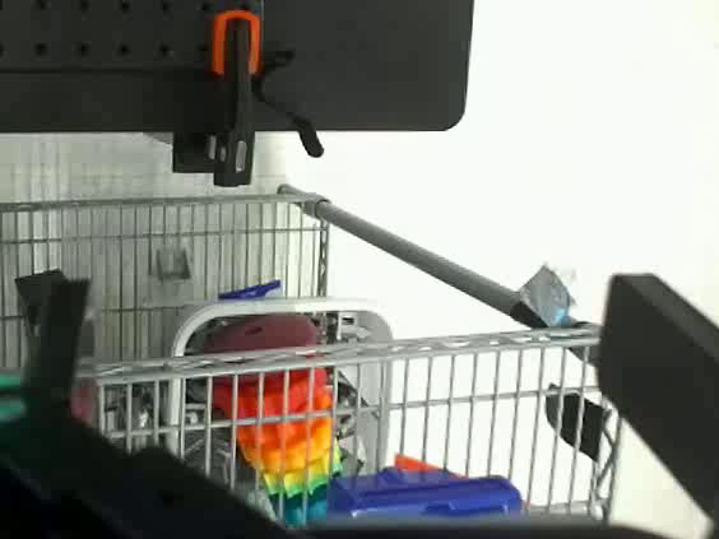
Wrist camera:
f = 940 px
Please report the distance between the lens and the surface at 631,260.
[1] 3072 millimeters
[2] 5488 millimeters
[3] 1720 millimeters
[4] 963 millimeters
[3] 1720 millimeters
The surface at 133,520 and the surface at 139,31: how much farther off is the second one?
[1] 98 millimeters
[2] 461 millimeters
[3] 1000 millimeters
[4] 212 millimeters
[2] 461 millimeters
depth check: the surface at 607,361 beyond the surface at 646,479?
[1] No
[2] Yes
[1] No
